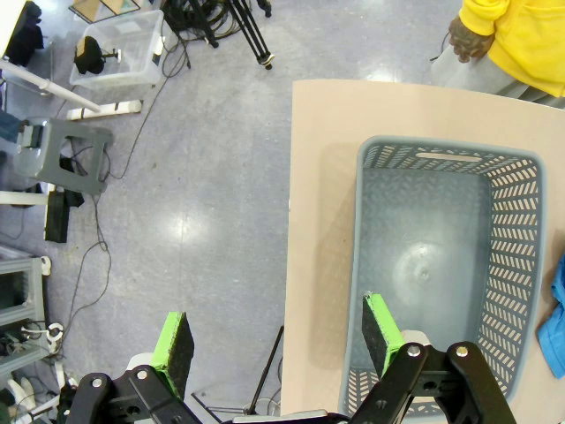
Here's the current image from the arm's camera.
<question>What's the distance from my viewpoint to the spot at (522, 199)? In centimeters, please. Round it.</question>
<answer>31 centimeters</answer>
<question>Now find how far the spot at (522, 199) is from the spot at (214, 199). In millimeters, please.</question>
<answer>1195 millimeters</answer>
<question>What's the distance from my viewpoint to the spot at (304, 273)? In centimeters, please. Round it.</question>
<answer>42 centimeters</answer>
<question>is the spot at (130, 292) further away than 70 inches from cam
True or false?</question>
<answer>false</answer>
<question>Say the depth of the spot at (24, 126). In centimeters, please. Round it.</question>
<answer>101 centimeters</answer>
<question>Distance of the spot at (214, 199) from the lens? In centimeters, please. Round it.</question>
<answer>135 centimeters</answer>
